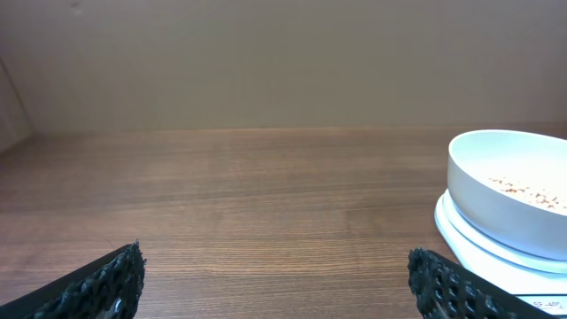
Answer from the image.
The gripper needs to line up with the round white bowl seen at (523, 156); what side-to-side move does that take? Answer in a sentence.
The TCP must translate sideways to align with the round white bowl, by 11.3 inches to the right.

Tell me the along-axis distance from the gripper's tips to the round white bowl. Answer in a sentence.
Counting only the direction the gripper points, the round white bowl is ahead of the jaw tips by 9.4 inches.

